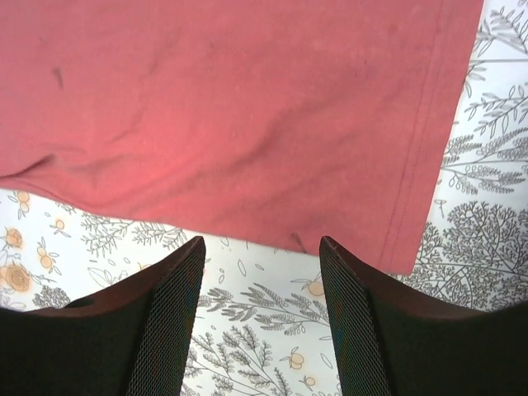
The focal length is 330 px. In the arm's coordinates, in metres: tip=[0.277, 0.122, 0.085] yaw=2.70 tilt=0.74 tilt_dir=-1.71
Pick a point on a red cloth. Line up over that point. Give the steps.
Red cloth: pixel (275, 123)
Going straight down, the gripper lands at: (291, 211)
Offset right in the image ≈ -0.010 m
Offset up in the image ≈ 0.058 m
Image right, in the arm's axes = (cos(yaw), sin(yaw)) = (cos(2.70), sin(2.70)) = (-0.904, 0.427)
Image up, in the arm's axes = (-sin(yaw), cos(yaw)) = (-0.427, -0.904)
Move = offset right × image right + offset up × image up = -0.010 × (-0.904, 0.427) + 0.058 × (-0.427, -0.904) = (-0.016, -0.057) m
New position = tip + move = (0.277, 0.122) + (-0.016, -0.057) = (0.261, 0.065) m
Length of the move = √((-0.016)² + (-0.057)²) = 0.059 m
Lined up before the move (within 0.02 m)? 0.059 ≥ 0.02, so no
